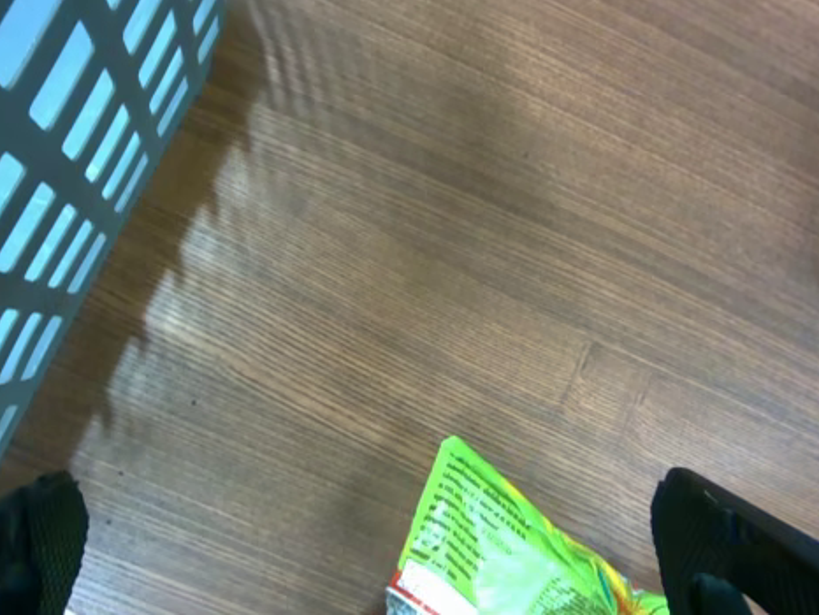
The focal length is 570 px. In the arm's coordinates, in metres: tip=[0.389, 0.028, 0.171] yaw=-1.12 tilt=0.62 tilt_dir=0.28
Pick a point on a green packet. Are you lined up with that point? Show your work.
Green packet: pixel (489, 561)
Spot straight below the gripper: (325, 429)
Offset right in the picture ≈ 0.072 m
Offset up in the picture ≈ -0.055 m
Picture right, in the arm's axes = (cos(yaw), sin(yaw)) = (cos(-1.12), sin(-1.12)) = (0.436, -0.900)
Picture up, in the arm's axes = (-sin(yaw), cos(yaw)) = (0.900, 0.436)
Move = offset right · picture right + offset up · picture up = 0.072 · (0.436, -0.900) + (-0.055) · (0.900, 0.436) = (-0.018, -0.089) m
New position = tip + move = (0.389, 0.028) + (-0.018, -0.089) = (0.371, -0.061) m
Distance to move = √((-0.018)² + (-0.089)²) = 0.091 m
Lined up (within 0.02 m)? 0.091 ≥ 0.02, so no
